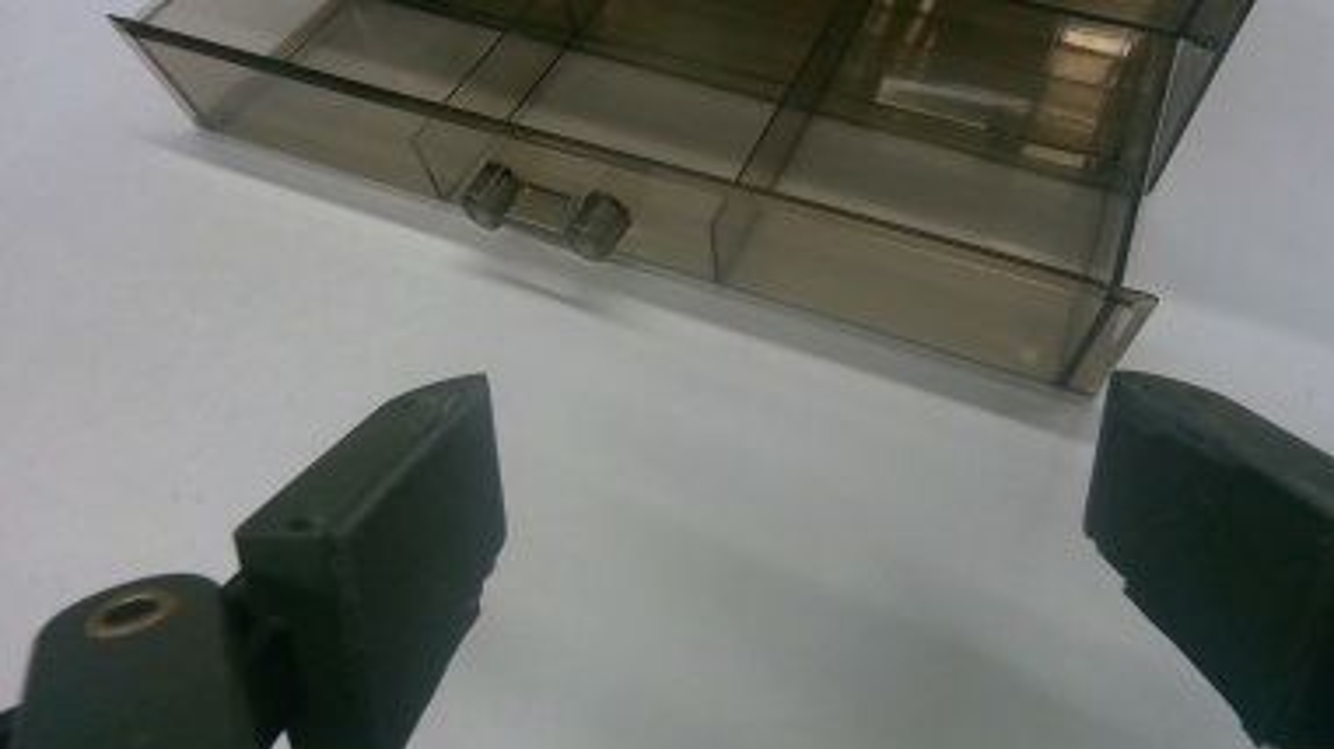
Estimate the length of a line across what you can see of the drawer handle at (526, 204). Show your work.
True size ≈ 3.3 cm
Endpoints: (471, 187), (622, 234)
Size in the image = √((622 - 471)² + (234 - 187)²) = 158 px
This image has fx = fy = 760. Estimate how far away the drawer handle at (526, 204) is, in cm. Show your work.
Distance = focal length · true size / size in the image = 760 · 3.3 / 158 = 15.9 cm
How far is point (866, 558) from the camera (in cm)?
13.2
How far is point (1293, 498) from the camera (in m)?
0.068
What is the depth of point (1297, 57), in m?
0.201
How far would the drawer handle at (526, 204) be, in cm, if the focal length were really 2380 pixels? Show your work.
Distance = focal length · true size / size in the image = 2380 · 3.3 / 158 = 49.7 cm
